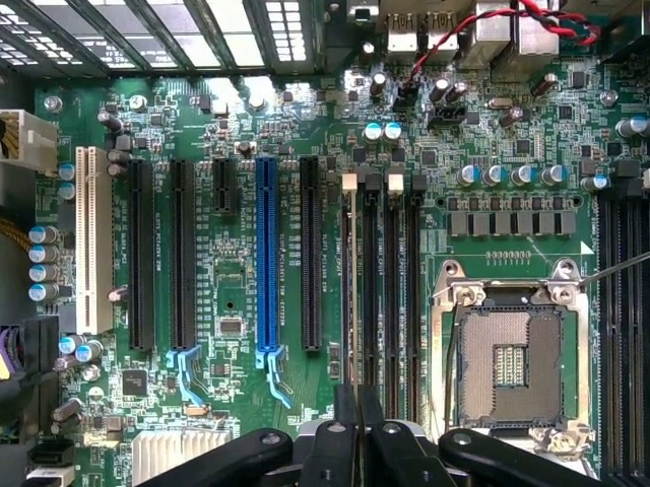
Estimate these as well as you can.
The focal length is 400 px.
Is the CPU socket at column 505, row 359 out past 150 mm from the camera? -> yes
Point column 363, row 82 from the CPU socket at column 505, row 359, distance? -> Measured point to point, point column 363, row 82 and the CPU socket at column 505, row 359 are 151 mm apart.
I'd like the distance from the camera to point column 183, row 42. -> By my estimate, point column 183, row 42 is 167 mm from the camera.
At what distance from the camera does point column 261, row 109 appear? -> The image puts point column 261, row 109 at a depth of 195 mm.
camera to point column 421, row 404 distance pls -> Looking through the camera, point column 421, row 404 is about 191 mm away.
